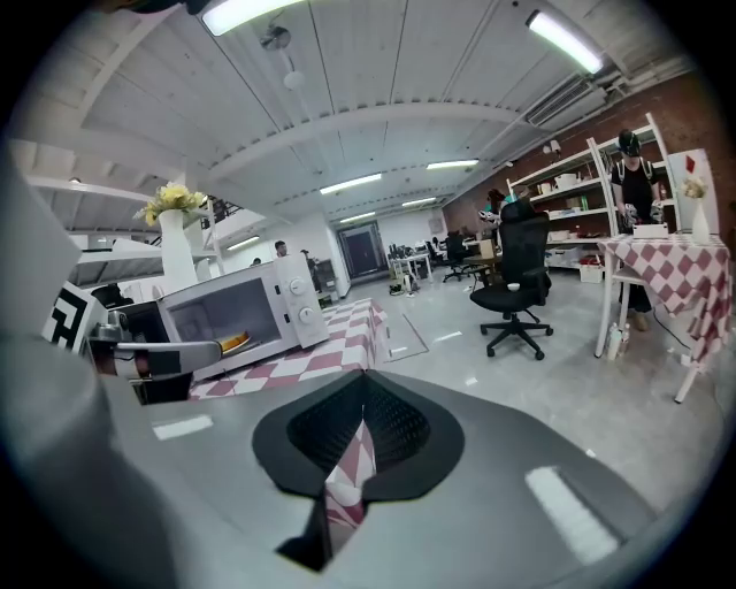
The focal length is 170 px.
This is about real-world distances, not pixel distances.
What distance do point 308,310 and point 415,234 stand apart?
16.520ft

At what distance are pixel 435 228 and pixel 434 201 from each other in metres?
0.86

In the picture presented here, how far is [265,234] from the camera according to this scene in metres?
4.55

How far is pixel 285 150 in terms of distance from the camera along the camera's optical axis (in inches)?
80.44

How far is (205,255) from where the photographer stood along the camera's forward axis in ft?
4.08

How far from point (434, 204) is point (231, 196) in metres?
5.19

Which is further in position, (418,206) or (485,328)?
(418,206)

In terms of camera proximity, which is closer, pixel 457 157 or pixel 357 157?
pixel 357 157

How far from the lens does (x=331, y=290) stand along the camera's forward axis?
15.188 feet

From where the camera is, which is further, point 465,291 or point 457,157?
point 457,157

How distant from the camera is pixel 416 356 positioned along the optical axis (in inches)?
59.38

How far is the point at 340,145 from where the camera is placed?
91.62 inches

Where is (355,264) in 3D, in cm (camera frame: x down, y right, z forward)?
(-66.3, -33.1, 527.3)

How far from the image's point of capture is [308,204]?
428.4 cm

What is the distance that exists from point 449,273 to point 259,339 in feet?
15.68

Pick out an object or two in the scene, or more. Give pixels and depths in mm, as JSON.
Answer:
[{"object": "food", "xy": [234, 342], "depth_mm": 392}]

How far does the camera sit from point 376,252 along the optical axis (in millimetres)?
5243

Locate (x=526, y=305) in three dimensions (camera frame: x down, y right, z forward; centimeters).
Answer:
(13.5, 108.6, 93.7)
